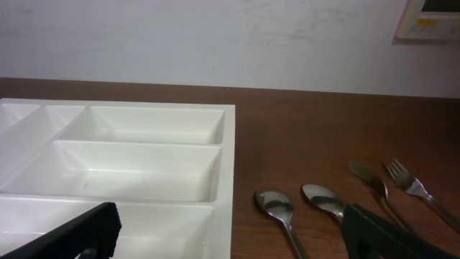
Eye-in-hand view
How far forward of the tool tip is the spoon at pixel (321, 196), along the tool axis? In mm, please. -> 179 millimetres
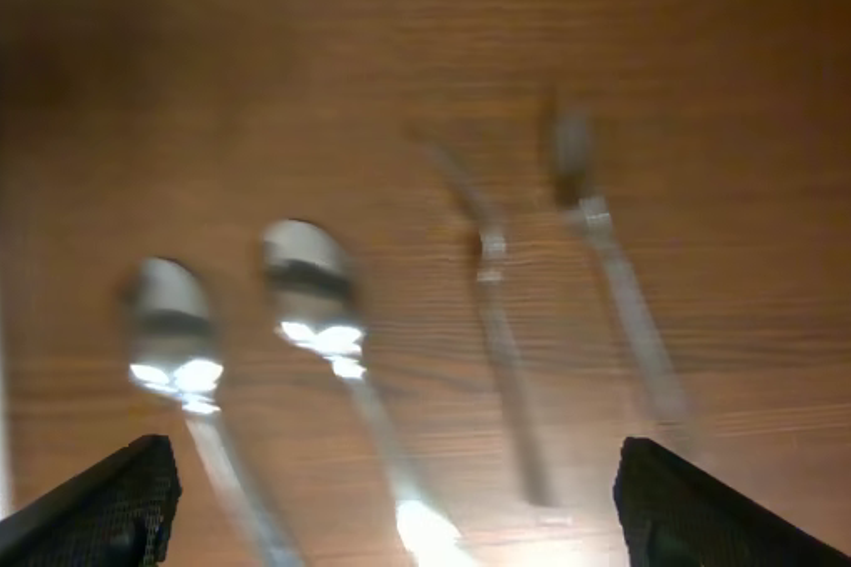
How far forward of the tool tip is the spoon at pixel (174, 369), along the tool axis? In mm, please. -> 135 millimetres
